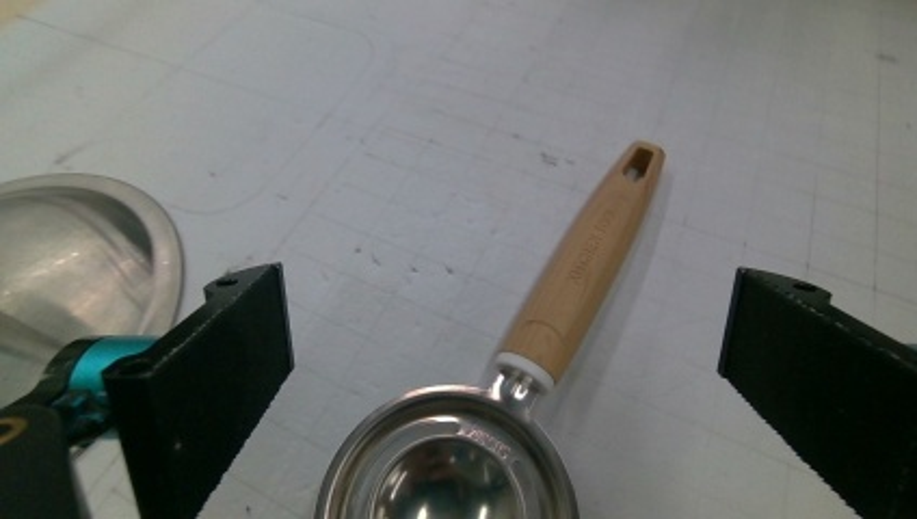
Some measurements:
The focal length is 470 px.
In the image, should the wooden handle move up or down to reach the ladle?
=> down
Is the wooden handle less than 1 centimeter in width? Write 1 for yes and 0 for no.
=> 0
